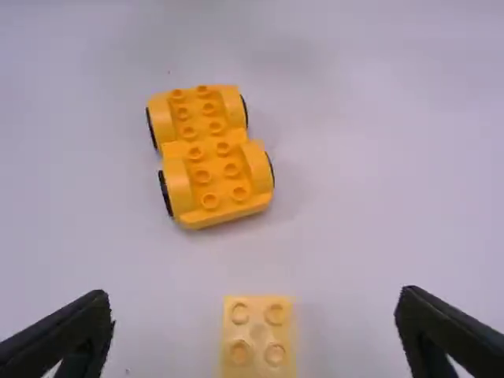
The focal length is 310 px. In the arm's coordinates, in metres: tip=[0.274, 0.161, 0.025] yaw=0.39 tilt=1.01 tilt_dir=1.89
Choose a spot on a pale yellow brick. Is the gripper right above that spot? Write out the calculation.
Pale yellow brick: at (259, 336)
Where the gripper would land: (243, 329)
Offset right in the image ≈ 0.008 m
Offset up in the image ≈ -0.002 m
Image right, in the arm's axes = (cos(yaw), sin(yaw)) = (cos(0.39), sin(0.39)) = (0.925, 0.380)
Image up, in the arm's axes = (-sin(yaw), cos(yaw)) = (-0.380, 0.925)
Move = offset right · image right + offset up · image up = 0.008 · (0.925, 0.380) + (-0.002) · (-0.380, 0.925) = (0.008, 0.001) m
Goal = tip + move = (0.274, 0.161) + (0.008, 0.001) = (0.282, 0.162) m
Length of the move = √(0.008² + 0.001²) = 0.008 m
Lined up (within 0.02 m)? 0.008 < 0.02, so yes
